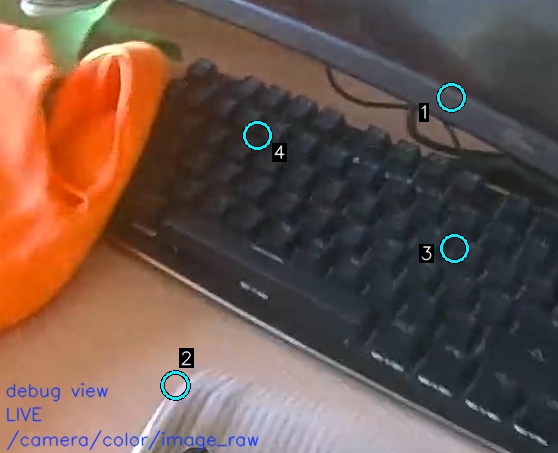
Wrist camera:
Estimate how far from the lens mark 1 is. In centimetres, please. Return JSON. {"estimate_cm": 32.2}
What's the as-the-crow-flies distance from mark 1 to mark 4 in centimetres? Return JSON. {"estimate_cm": 10.4}
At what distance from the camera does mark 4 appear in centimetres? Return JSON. {"estimate_cm": 34.9}
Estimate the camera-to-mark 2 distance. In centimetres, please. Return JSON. {"estimate_cm": 26.7}
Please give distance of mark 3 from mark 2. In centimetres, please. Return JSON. {"estimate_cm": 14.3}
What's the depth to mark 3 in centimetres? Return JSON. {"estimate_cm": 29.9}
